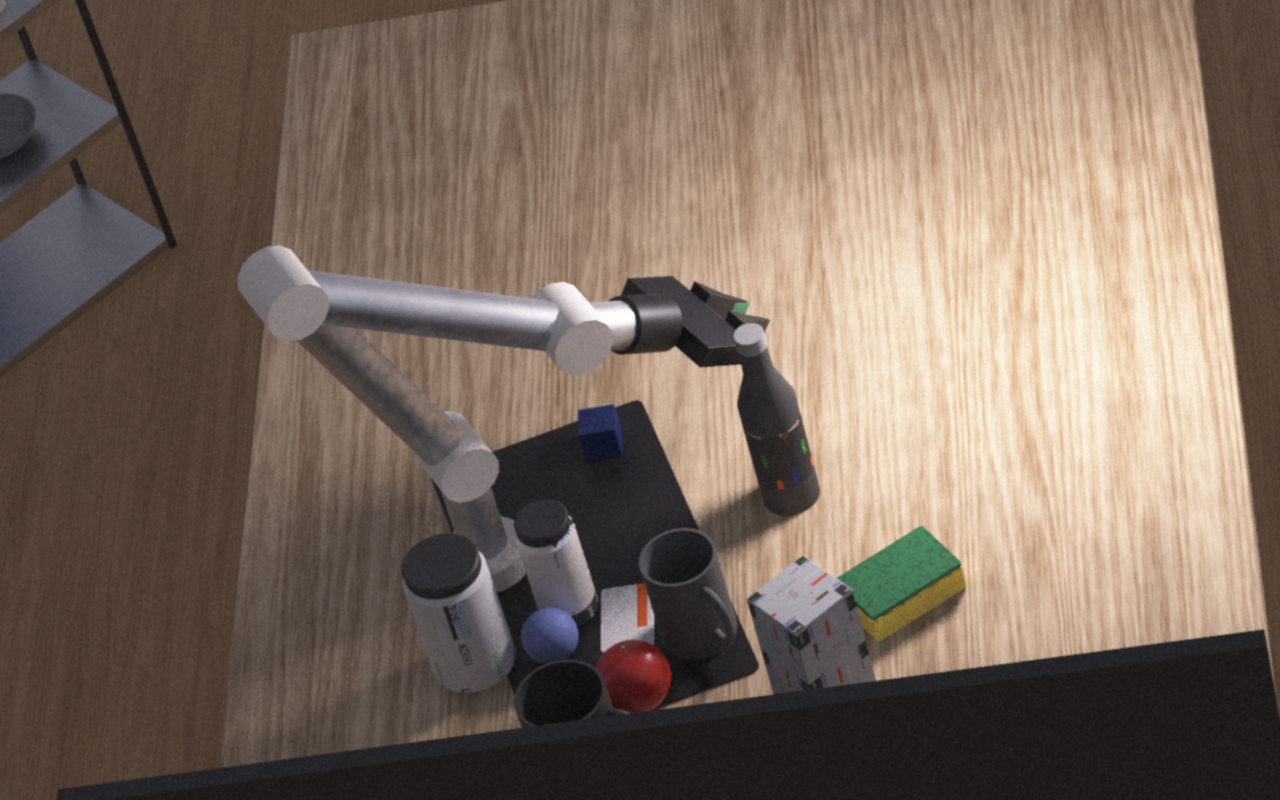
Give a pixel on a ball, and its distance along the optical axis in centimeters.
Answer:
[549,635], 457.5 centimeters

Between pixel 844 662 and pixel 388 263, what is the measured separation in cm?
93.9

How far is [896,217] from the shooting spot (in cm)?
498.2

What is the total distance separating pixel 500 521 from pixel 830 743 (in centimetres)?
76.4

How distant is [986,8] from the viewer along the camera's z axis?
17.050 ft

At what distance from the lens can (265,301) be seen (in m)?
4.356

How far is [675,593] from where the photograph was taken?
177.66 inches

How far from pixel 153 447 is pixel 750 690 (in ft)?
5.647

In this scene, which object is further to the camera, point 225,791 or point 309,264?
point 309,264

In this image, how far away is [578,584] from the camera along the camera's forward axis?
4604 mm

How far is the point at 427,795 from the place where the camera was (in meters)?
4.056

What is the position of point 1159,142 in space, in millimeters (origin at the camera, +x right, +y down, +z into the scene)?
(560, -277, 4979)

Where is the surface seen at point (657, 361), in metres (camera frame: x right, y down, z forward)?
(0.019, -0.041, 4.899)

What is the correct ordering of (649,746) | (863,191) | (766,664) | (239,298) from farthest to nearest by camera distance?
(239,298)
(863,191)
(766,664)
(649,746)

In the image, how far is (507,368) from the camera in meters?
4.940

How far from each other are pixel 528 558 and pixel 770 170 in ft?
2.288

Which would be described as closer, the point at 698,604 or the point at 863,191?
the point at 698,604

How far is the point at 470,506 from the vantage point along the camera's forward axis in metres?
4.634

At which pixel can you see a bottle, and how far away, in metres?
(774, 429), 4.611 metres
